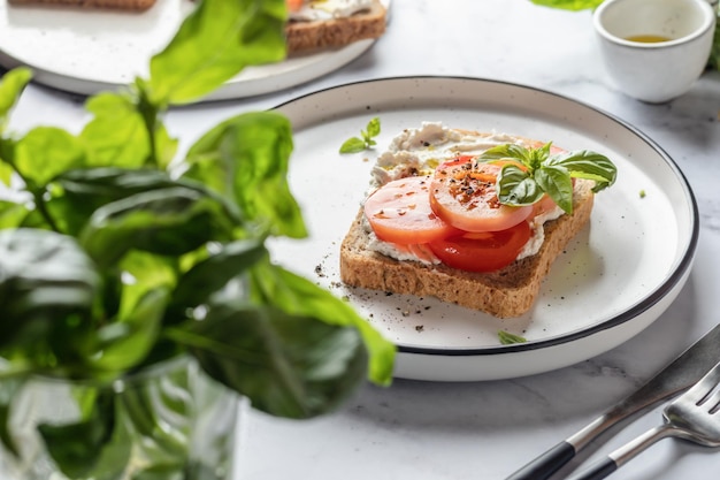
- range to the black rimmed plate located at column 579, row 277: 72.3 centimeters
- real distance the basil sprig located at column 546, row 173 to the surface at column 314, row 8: 29.5 centimeters
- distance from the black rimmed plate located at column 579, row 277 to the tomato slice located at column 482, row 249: 5.4 centimeters
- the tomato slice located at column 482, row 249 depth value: 70.4 centimeters
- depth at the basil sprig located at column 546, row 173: 71.0 centimeters
